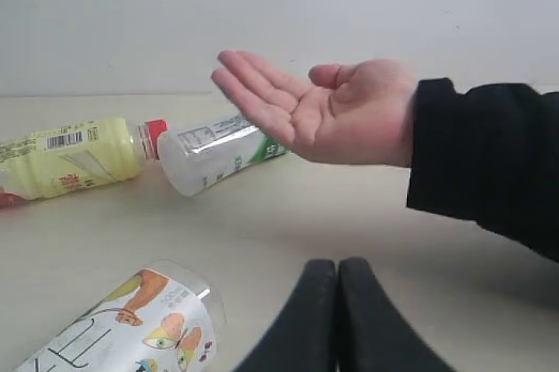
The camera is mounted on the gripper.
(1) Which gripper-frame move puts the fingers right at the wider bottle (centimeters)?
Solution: 11.4 cm left, 12.2 cm down and 12.0 cm forward
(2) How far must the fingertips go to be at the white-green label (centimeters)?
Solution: 38.4 cm
